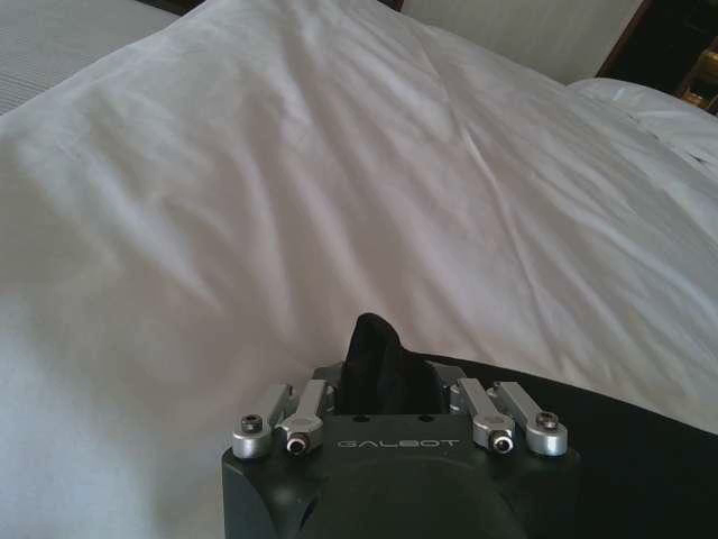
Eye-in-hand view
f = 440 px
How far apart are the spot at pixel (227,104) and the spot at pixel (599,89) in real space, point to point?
139.9 centimetres

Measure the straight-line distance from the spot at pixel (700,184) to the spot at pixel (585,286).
61.0 centimetres

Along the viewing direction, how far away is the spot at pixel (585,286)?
35.6 centimetres

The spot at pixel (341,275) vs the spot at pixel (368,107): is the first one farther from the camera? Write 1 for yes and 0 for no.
0

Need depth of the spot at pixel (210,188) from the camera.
28.1 centimetres

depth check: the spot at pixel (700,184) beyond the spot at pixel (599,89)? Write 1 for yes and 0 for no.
0

